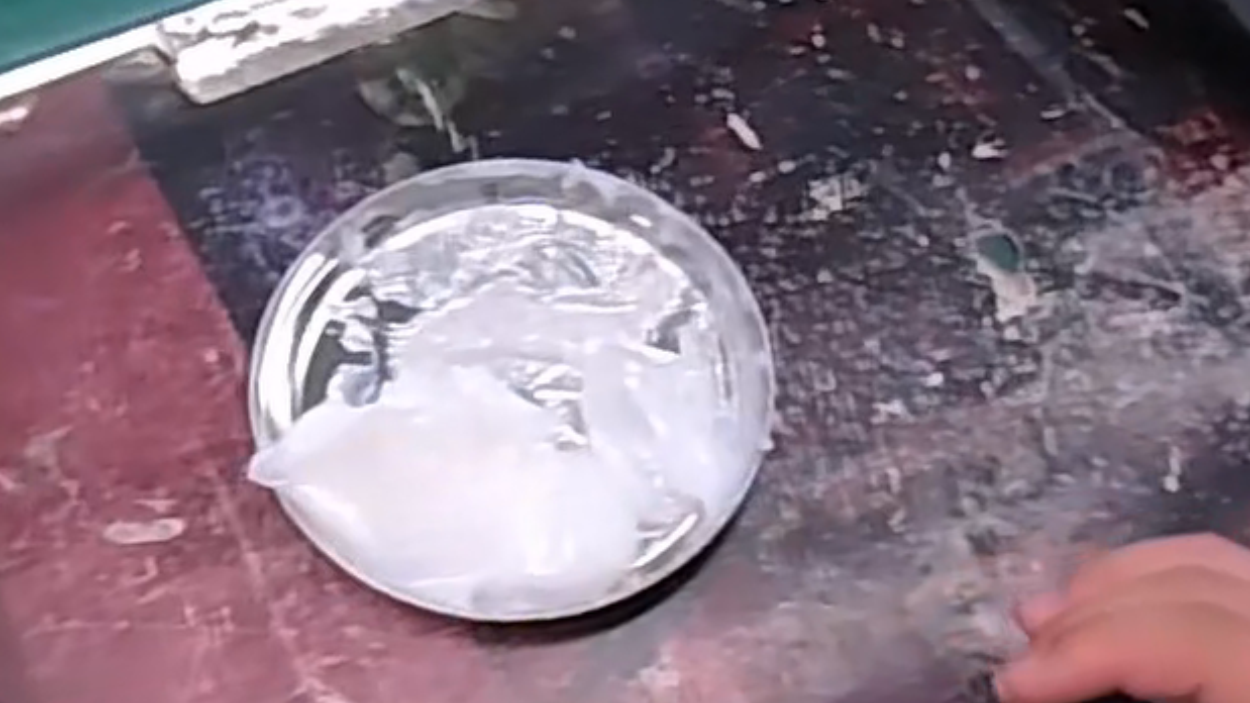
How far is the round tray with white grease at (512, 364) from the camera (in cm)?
34.1
